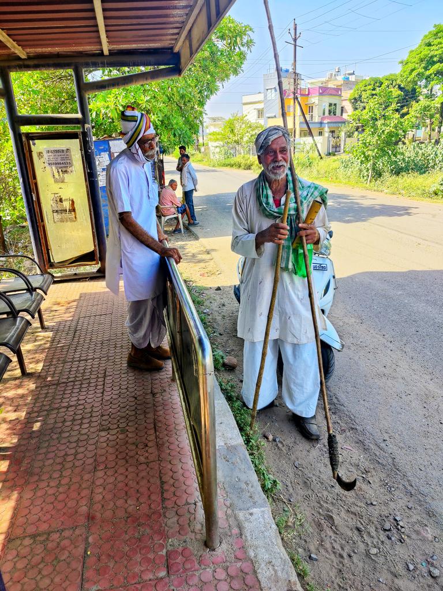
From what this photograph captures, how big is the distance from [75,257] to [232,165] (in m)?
31.6

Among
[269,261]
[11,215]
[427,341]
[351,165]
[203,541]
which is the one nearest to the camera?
[203,541]

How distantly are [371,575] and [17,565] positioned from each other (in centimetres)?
172

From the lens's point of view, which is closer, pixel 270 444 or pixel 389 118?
pixel 270 444

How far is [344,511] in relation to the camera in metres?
2.46

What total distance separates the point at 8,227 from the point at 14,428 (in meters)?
8.73

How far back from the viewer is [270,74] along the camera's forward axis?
1944 inches

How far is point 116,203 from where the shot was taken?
301 centimetres

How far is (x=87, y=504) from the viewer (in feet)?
7.19

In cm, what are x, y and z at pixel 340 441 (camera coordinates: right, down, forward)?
(88, 108, 304)

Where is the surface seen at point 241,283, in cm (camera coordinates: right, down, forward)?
(16, -10, 317)

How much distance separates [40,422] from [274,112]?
54.8m

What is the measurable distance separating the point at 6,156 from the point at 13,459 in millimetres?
7115

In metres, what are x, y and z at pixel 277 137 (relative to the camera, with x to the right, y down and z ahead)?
(0.36, -1.00, 2.60)

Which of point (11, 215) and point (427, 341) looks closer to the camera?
point (427, 341)

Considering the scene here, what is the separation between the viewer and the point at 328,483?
2670 millimetres

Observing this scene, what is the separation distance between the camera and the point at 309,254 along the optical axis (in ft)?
9.17

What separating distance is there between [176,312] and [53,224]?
3.76 m

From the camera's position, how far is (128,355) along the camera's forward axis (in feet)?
12.3

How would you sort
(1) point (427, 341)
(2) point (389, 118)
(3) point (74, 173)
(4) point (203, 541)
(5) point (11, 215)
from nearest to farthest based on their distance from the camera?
(4) point (203, 541)
(1) point (427, 341)
(3) point (74, 173)
(5) point (11, 215)
(2) point (389, 118)

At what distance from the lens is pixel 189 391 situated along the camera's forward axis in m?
2.19

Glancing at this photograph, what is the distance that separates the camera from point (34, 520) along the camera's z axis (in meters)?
2.10
